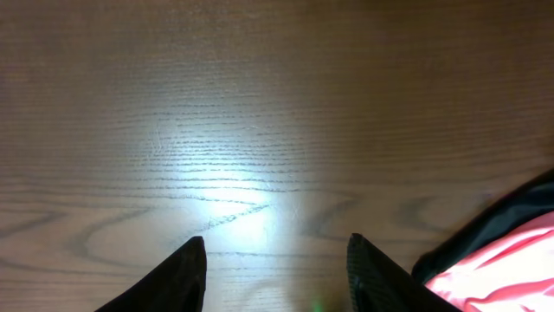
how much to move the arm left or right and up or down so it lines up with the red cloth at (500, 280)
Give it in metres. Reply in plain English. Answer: 0.249 metres right and 0.182 metres down in the tool frame.
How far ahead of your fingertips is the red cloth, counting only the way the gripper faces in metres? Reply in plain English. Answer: About 0.152 metres, forward only.
